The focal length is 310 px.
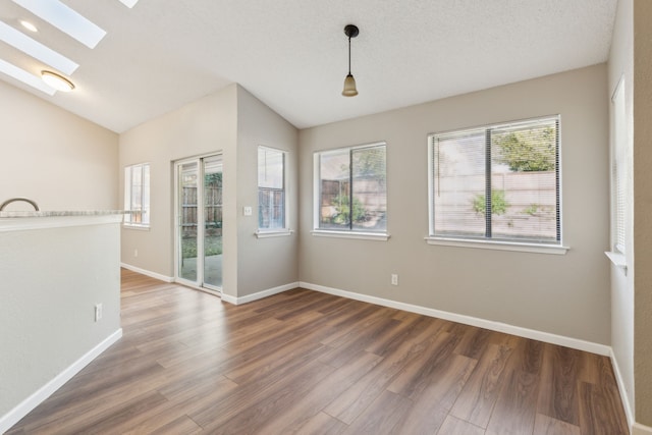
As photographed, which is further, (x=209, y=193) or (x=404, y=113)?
(x=209, y=193)

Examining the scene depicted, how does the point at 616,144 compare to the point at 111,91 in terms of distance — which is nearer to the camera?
the point at 616,144

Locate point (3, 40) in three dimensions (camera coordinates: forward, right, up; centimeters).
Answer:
(383, -401, 220)

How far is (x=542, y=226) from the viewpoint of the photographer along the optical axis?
9.60ft

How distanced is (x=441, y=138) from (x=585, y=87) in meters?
1.28

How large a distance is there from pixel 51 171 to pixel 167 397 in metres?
5.79

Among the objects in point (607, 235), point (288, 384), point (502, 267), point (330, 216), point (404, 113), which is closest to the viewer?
point (288, 384)

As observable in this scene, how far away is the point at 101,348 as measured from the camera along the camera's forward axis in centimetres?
260

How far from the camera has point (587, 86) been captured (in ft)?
8.70

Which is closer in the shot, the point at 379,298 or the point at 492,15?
the point at 492,15

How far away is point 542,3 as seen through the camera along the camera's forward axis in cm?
217

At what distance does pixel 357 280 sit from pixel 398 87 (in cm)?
246

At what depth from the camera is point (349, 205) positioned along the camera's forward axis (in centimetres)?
437

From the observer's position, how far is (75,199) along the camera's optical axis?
19.7ft

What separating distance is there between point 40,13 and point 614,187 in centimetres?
561

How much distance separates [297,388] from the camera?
2125 millimetres

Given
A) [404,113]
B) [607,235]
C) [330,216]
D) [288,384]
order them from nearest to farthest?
[288,384] < [607,235] < [404,113] < [330,216]

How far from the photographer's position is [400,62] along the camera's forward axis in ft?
9.78

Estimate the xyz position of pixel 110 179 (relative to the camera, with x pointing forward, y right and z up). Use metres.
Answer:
(6.48, -4.53, 0.79)

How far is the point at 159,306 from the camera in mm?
3908

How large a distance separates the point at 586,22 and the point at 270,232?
12.4ft

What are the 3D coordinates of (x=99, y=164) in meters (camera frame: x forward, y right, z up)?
(6.32, -4.65, 1.09)

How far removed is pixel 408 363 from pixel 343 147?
2.86 meters
